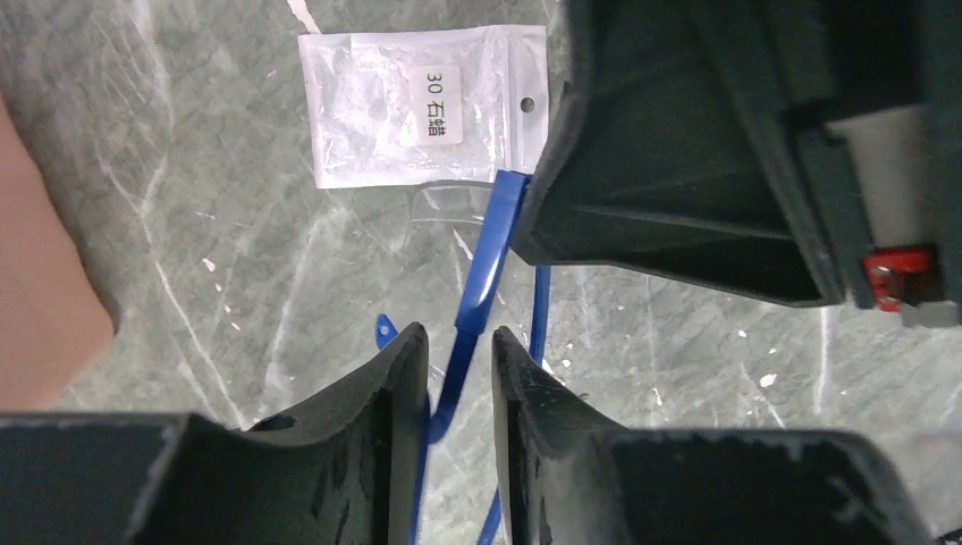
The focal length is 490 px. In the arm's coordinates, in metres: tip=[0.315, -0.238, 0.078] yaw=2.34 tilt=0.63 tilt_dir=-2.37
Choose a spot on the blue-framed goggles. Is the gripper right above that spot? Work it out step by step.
Blue-framed goggles: at (477, 285)
Going straight down, the gripper lands at: (459, 333)
Error right in the image ≈ 0.005 m
Error up in the image ≈ 0.020 m
Image right, in the arm's axes = (cos(yaw), sin(yaw)) = (cos(2.34), sin(2.34)) = (-0.696, 0.718)
Image up, in the arm's axes = (-sin(yaw), cos(yaw)) = (-0.718, -0.696)
Move = error right * image right + error up * image up = 0.005 * (-0.696, 0.718) + 0.020 * (-0.718, -0.696) = (-0.018, -0.010) m
Target = tip + move = (0.315, -0.238) + (-0.018, -0.010) = (0.297, -0.248) m
Distance to move = sqrt((-0.018)^2 + (-0.010)^2) = 0.021 m
Lined up (within 0.02 m)? 0.021 >= 0.02, so no
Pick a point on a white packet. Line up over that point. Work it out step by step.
White packet: at (421, 108)
Going straight down, the gripper lands at: (459, 333)
Error right in the image ≈ -0.018 m
Error up in the image ≈ 0.070 m
Image right, in the arm's axes = (cos(yaw), sin(yaw)) = (cos(2.34), sin(2.34)) = (-0.696, 0.718)
Image up, in the arm's axes = (-sin(yaw), cos(yaw)) = (-0.718, -0.696)
Move = error right * image right + error up * image up = -0.018 * (-0.696, 0.718) + 0.070 * (-0.718, -0.696) = (-0.038, -0.062) m
Target = tip + move = (0.315, -0.238) + (-0.038, -0.062) = (0.277, -0.300) m
Distance to move = sqrt((-0.038)^2 + (-0.062)^2) = 0.073 m
Lined up before moving (within 0.02 m)? 0.073 >= 0.02, so no
